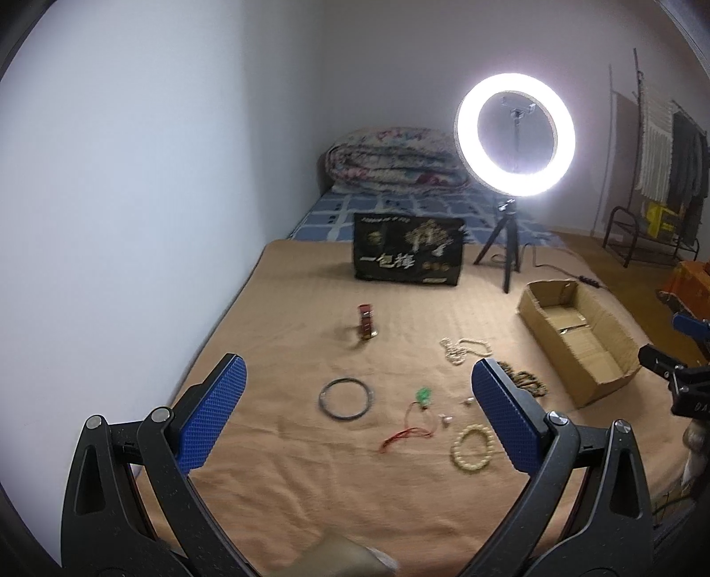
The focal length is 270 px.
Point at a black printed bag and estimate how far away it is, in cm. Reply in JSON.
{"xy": [408, 248], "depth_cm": 56.4}
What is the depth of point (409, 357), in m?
0.410
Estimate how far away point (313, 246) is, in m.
0.749
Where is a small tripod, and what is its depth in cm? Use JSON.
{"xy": [510, 226], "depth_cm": 53.2}
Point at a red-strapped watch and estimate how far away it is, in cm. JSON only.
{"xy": [365, 323], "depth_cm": 42.4}
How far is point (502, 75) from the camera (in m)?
0.342
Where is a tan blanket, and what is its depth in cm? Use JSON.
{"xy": [289, 488], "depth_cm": 23.8}
